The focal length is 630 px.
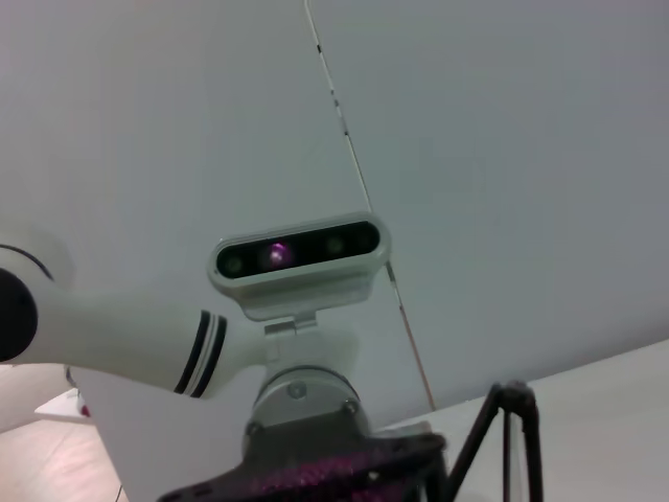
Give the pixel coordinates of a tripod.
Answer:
(506, 429)

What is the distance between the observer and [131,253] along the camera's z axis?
0.716 meters

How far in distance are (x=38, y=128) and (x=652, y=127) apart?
2.194 ft

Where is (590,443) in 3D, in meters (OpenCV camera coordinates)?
(0.235, 0.181, 0.605)

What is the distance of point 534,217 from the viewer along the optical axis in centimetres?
72.7

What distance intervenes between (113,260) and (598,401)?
0.550m

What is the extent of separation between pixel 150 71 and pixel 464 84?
33.6cm

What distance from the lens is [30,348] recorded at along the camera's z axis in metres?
0.389

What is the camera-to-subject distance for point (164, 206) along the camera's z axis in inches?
27.83

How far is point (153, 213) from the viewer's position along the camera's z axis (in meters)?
0.708

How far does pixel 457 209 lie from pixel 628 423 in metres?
0.278

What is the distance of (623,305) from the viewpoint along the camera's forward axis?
75.4 centimetres

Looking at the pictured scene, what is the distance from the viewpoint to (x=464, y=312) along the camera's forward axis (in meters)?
0.748

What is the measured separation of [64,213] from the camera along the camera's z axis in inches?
27.78

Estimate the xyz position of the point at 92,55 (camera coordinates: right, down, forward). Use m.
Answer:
(-0.261, -0.206, 0.671)
